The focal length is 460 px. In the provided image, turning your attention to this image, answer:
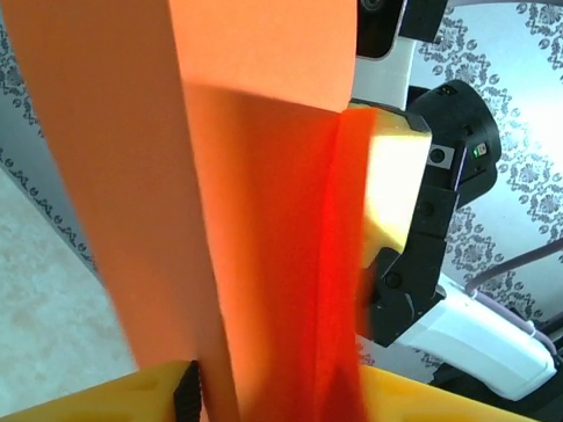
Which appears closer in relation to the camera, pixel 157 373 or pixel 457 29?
pixel 157 373

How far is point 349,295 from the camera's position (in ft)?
0.26

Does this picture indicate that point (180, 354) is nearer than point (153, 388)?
No

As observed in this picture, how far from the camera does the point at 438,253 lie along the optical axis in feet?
0.59

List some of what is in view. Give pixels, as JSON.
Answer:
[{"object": "sheet", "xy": [250, 167]}]

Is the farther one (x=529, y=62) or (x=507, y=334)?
(x=529, y=62)

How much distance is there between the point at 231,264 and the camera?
7.4 centimetres

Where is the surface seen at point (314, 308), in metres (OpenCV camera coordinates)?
(0.006, 0.018, 0.085)

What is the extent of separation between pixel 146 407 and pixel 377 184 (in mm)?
78

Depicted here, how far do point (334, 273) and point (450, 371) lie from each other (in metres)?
0.39

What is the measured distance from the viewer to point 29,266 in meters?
0.57

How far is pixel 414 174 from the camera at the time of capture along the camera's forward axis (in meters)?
0.13

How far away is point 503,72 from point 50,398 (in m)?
0.70

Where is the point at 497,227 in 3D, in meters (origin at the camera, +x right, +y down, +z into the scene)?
(0.323, 0.025, 0.693)

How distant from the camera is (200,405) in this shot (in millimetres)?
96

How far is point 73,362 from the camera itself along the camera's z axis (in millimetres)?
534

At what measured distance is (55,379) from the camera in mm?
495

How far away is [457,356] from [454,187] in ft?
0.70
